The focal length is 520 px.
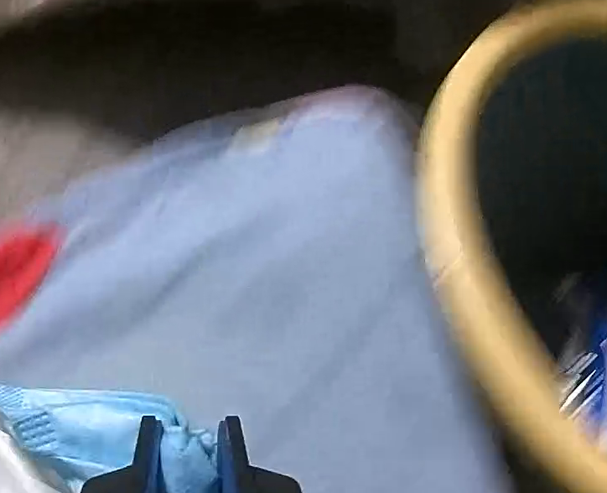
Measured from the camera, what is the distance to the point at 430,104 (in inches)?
22.20

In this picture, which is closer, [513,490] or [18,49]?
[513,490]

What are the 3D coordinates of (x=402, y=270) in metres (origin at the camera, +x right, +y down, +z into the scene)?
(0.041, 0.009, 0.211)

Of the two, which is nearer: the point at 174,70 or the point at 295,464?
the point at 295,464

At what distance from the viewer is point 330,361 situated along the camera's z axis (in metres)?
0.199

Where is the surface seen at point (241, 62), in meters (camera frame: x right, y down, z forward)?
(-0.076, -0.252, 0.672)

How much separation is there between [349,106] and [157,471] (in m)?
0.223

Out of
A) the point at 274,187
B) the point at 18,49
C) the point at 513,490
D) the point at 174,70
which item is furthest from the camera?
the point at 18,49

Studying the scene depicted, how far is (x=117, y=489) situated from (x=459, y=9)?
1.382 ft

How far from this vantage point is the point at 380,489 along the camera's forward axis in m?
0.172

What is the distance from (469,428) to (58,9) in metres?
0.680

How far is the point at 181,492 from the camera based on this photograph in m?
0.106

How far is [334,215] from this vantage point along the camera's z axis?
23.1 cm

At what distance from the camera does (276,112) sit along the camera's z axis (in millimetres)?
611

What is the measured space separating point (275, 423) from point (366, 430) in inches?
1.43

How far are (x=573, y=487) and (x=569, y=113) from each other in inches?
8.29

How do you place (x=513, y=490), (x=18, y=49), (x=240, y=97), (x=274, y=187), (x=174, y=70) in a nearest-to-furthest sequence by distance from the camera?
(x=513, y=490) < (x=274, y=187) < (x=240, y=97) < (x=174, y=70) < (x=18, y=49)

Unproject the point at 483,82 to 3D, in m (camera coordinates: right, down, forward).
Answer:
(0.085, -0.076, 0.221)

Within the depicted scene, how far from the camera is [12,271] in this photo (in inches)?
10.21

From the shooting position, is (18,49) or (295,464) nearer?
(295,464)

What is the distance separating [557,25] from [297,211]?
17.3 cm

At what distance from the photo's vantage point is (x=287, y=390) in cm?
19.9

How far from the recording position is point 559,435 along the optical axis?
5.57 inches
